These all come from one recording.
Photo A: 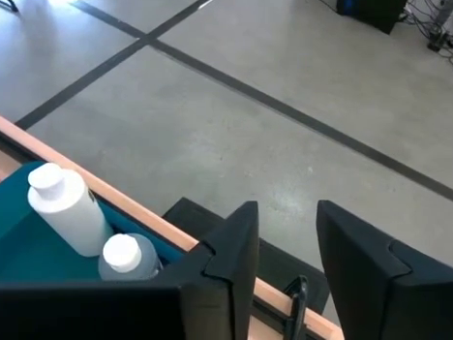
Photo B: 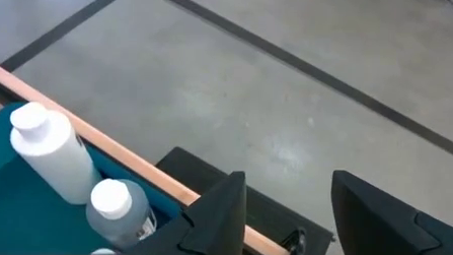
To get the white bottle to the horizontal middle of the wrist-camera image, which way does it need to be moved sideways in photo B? right
